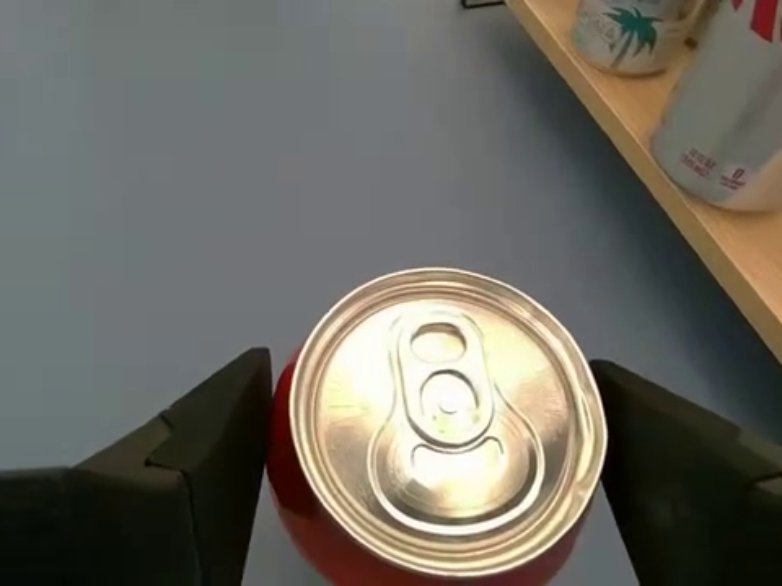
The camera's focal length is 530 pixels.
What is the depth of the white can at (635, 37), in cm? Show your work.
Real span ≈ 5.3 cm
Edges: (572, 37), (686, 37)
Apparent span = 686 − 572 = 114 px
Depth = focal length × real span / apparent span = 530 × 5.3 / 114 = 24.6 cm
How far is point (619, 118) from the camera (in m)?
0.25
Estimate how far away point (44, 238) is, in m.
0.26
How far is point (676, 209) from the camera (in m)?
0.23
